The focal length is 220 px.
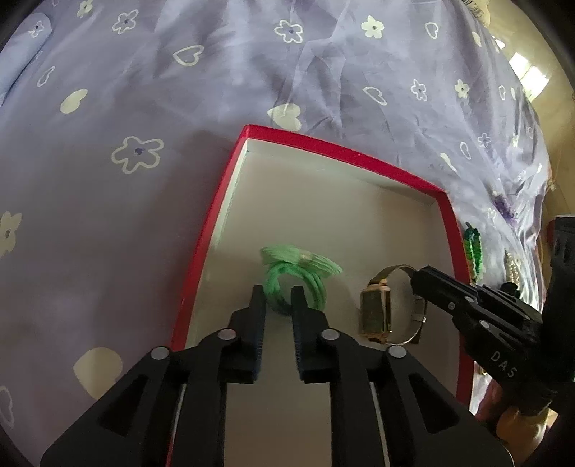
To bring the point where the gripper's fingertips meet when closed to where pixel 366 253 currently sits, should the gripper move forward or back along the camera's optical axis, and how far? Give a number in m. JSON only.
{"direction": "forward", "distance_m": 0.025}

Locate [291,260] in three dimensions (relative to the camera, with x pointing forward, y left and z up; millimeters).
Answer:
(119, -8, -13)

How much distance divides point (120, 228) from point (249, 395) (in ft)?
0.41

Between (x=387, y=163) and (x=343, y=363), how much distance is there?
16.8 centimetres

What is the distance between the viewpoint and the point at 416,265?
0.528ft

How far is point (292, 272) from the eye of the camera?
0.395ft

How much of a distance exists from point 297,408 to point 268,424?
0.066ft

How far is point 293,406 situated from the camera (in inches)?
4.05

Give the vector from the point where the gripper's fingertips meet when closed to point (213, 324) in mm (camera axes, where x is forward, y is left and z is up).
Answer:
(-16, 36, -15)

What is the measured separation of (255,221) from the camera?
150mm

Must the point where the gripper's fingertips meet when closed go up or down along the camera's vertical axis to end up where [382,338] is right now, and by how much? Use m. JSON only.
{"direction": "down", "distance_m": 0.027}

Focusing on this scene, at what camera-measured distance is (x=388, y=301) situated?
0.12 m

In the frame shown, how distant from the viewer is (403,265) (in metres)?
0.14

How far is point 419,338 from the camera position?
13.3 centimetres

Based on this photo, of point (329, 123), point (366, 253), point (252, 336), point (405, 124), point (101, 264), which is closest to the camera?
point (252, 336)

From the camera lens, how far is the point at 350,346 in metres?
0.07

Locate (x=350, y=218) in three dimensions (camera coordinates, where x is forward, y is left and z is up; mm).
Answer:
(166, -57, 14)

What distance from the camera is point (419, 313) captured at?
0.13 meters

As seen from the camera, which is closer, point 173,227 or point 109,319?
point 109,319

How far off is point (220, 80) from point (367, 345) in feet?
0.88

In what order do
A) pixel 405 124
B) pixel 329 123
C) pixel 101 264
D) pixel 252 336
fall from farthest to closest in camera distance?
pixel 405 124, pixel 329 123, pixel 101 264, pixel 252 336

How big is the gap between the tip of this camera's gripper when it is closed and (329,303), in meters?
0.04

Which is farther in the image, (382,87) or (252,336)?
(382,87)

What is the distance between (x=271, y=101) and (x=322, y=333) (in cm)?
21.6

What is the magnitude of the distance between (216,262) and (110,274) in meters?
0.07

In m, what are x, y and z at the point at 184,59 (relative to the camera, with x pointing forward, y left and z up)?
(0.173, 0.103, 0.198)

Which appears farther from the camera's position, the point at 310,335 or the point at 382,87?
the point at 382,87
